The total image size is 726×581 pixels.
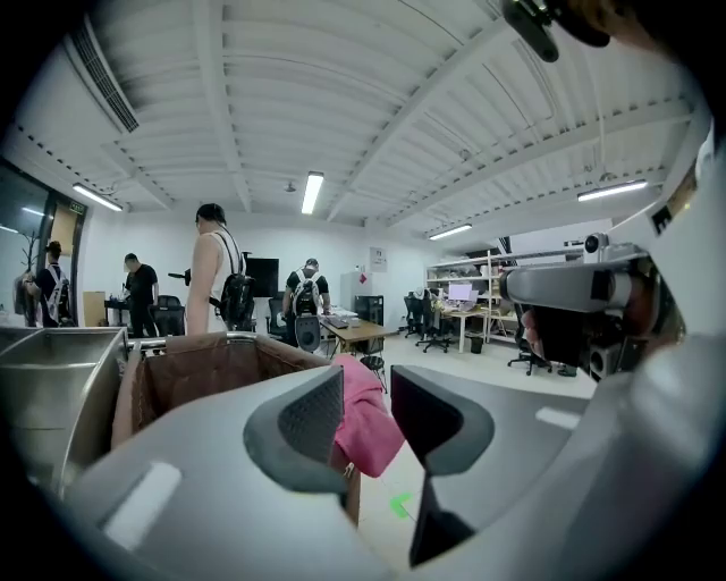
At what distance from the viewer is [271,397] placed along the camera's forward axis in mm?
58

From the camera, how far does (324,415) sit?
7.6 centimetres

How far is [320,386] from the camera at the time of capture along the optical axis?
74 mm

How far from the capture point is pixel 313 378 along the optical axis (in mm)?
79

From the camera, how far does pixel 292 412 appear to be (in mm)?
56

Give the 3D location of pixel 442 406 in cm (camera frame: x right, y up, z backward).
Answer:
(2.9, -4.5, -5.1)

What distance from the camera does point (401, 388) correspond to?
0.081 meters

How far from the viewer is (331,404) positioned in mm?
82

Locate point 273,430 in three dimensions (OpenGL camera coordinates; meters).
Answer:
(-0.029, -0.047, -0.041)

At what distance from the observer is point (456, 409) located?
0.149ft

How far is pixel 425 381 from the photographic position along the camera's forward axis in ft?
0.226

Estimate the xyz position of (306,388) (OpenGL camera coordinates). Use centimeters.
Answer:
(-2.6, -4.8, -6.9)
